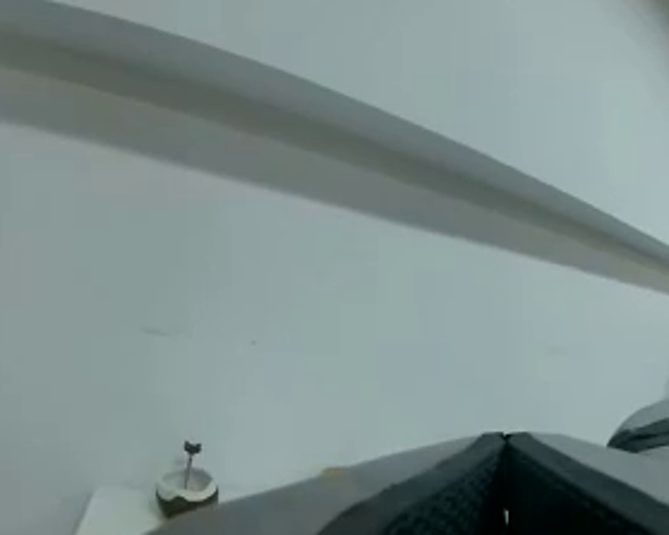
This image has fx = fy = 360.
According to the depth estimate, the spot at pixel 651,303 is 1118 millimetres from the camera.
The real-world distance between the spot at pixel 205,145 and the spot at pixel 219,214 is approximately 131 millimetres.
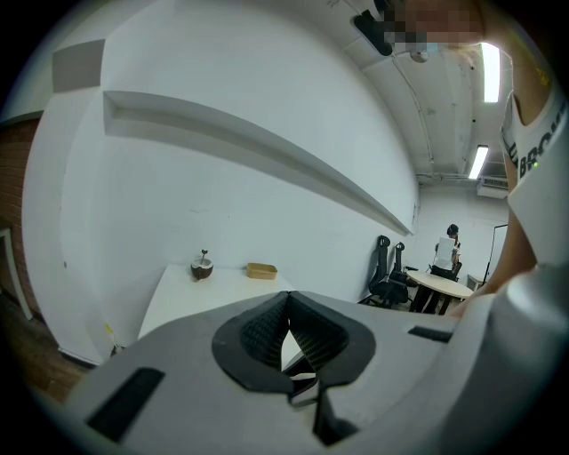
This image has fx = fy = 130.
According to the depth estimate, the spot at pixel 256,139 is 651 millimetres from the camera.
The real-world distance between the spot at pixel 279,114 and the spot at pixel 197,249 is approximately 802 millimetres.
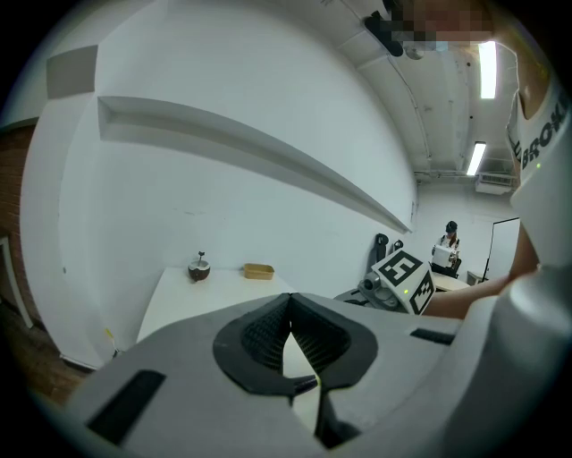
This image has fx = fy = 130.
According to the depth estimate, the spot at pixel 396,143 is 1673 millimetres from the camera.
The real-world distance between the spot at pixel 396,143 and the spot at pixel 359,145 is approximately 1485 millimetres.
